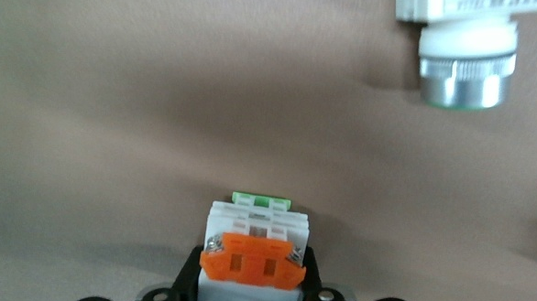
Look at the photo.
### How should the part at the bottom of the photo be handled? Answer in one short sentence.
Hold it gently by its sides and avoid pressing hard on its plastic face.

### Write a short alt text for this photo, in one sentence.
A white part with an orange face sits at the bottom of a plain brownish surface, with a white and silver round-ended part at the top right.

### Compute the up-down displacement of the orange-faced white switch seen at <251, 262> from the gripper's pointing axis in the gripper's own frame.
Looks like 2.3 centimeters up.

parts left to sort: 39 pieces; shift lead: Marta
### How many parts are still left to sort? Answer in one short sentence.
There are 39 pieces left to sort.

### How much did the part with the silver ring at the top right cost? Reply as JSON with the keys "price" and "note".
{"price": null, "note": "The photo can't show what this part cost."}

